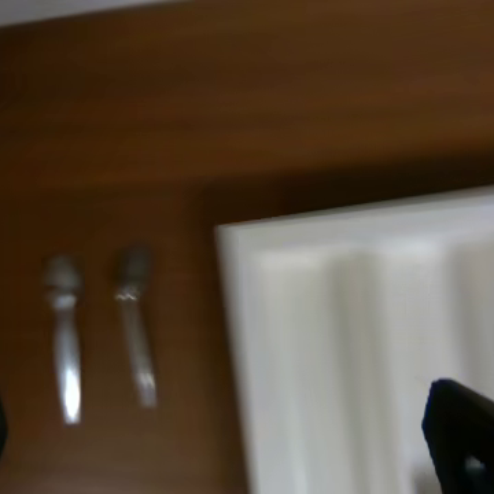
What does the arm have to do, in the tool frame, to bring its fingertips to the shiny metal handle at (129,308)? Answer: Left by 2.8 in / down by 5.1 in / forward by 9.1 in
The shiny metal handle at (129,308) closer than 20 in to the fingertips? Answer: Yes
